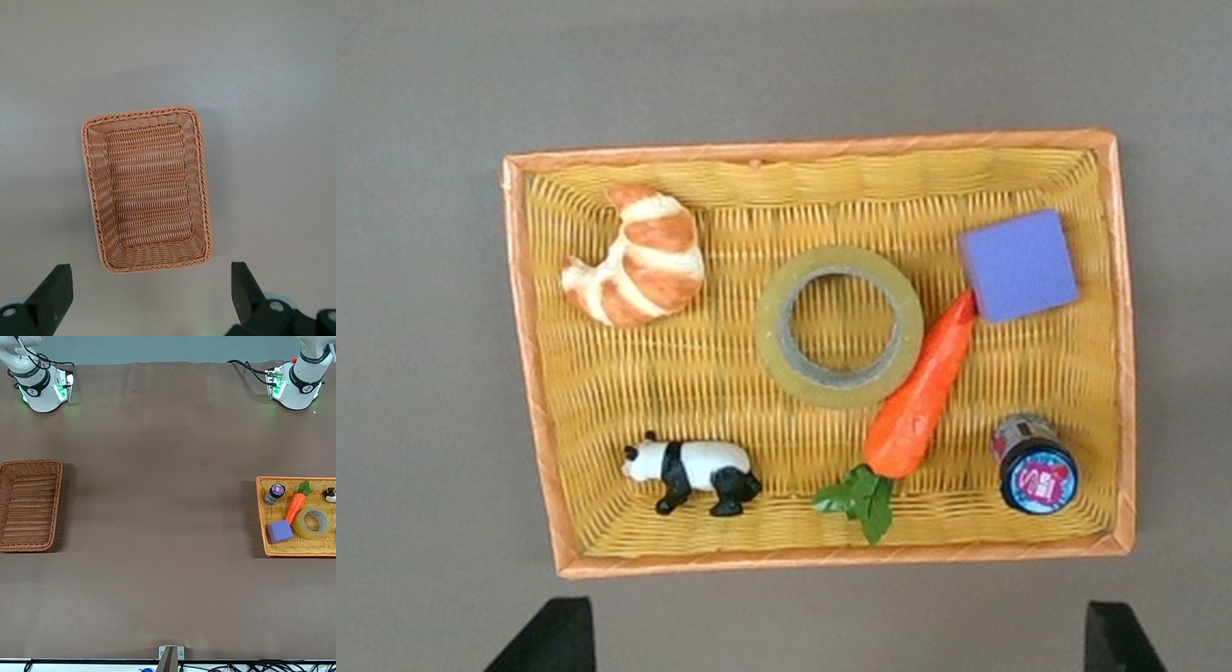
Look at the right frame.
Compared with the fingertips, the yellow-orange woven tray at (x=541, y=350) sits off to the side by 22 centimeters to the left.
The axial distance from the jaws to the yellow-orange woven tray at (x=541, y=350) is 39 centimeters.
